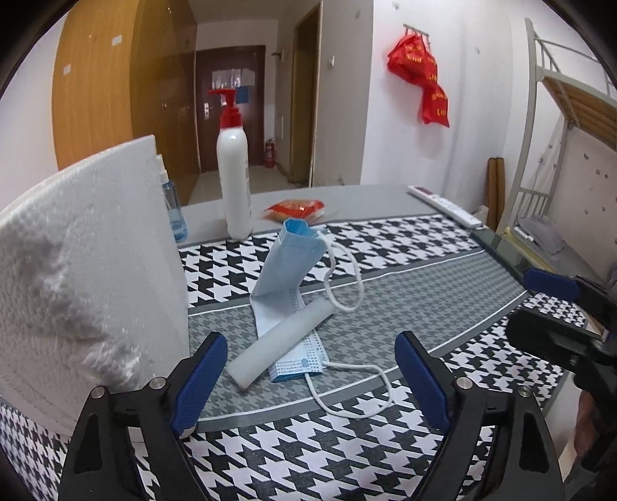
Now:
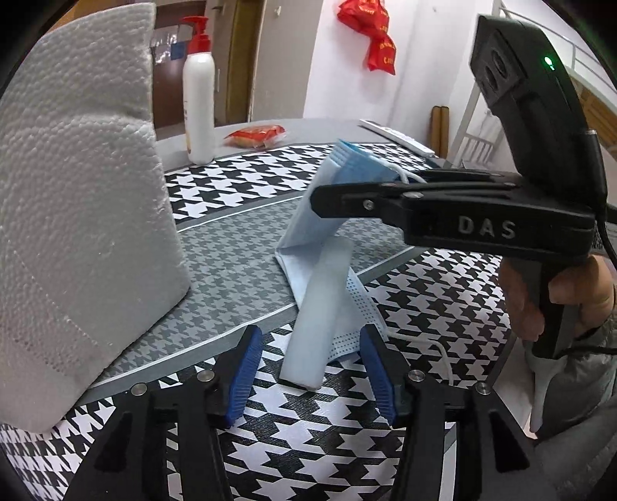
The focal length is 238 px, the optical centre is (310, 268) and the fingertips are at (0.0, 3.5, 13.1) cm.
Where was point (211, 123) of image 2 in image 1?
[245, 198]
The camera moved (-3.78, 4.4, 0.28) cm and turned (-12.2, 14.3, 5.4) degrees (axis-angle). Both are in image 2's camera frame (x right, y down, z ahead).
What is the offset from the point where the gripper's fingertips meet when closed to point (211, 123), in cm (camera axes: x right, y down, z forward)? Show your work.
In image 1: (245, 198)
Lens distortion: too large to triangulate
Depth ~ 22.9 cm
Right of the camera ~ -11.8 cm
Down from the camera ~ -17.3 cm
Offset = (right, down, depth) - fingertips = (-11.8, -17.3, 22.9) - (0.0, 3.5, 13.1) = (-11.8, -20.8, 9.8) cm
Between the fingers? no
